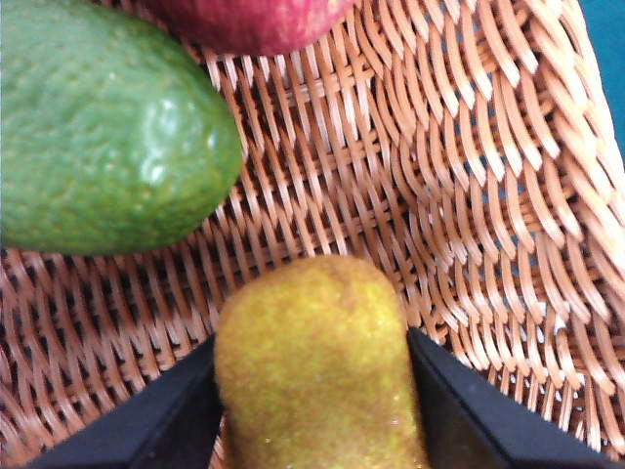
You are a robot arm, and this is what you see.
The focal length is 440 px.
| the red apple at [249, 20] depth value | 9.2 cm |
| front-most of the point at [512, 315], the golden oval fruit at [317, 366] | The golden oval fruit at [317, 366] |
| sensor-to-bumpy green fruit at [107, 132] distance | 9.1 cm |
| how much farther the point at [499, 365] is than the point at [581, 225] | 2.9 cm |
